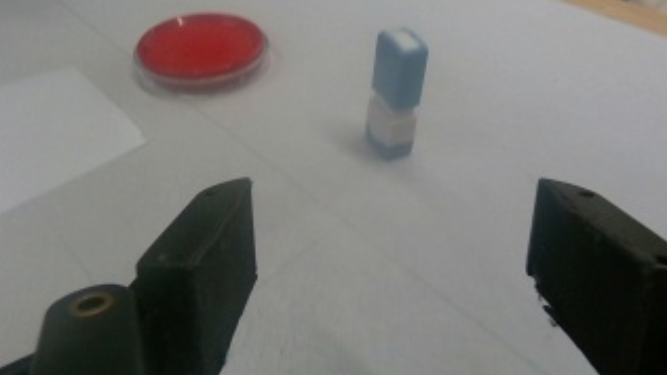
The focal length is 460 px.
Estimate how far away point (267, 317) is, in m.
0.17
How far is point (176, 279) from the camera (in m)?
0.07
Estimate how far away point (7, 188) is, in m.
0.21
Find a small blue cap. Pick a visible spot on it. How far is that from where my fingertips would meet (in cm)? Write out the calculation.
Where the fingertips would meet: at (387, 220), depth: about 11.2 cm
Small blue cap: at (399, 55), depth: about 19.3 cm
Forward = object depth - fingertip depth = 19.3 - 11.2 = 8.1 cm
Right of the fingertips: about 1.2 cm
Down from the fingertips: about -6.3 cm
Total distance = sqrt(forward^2 + right^2 + down^2) = sqrt(8.1^2 + 1.2^2 + (-6.3)^2) = 10.3 cm
